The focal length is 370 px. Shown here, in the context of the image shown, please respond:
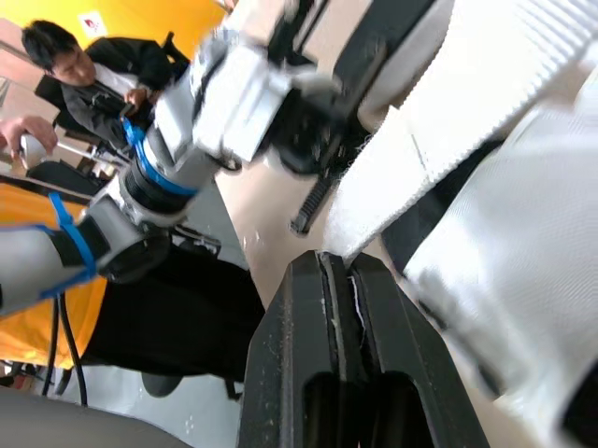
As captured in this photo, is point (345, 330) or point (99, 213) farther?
point (99, 213)

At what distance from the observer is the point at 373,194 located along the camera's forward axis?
0.248ft

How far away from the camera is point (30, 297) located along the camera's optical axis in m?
0.276

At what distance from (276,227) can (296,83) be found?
0.179m

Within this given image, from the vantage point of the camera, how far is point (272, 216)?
0.341 metres

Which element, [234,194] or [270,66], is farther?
[234,194]

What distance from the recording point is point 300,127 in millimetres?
176

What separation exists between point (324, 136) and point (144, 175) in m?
0.164

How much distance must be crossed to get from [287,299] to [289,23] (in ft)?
0.486

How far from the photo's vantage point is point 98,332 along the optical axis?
67.8 centimetres

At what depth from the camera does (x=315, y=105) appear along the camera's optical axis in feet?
0.564

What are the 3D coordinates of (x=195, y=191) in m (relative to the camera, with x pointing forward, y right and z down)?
(0.290, -0.082, -0.028)

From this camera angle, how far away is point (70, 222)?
0.310 meters

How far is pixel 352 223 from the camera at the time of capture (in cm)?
8.0

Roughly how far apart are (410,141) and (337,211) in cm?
2.3

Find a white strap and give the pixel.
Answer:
(449, 140)

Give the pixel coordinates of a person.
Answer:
[84, 75]

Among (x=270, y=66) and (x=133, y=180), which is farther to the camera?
(x=133, y=180)

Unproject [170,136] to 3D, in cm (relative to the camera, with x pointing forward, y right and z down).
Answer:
(24.6, -8.7, -6.1)
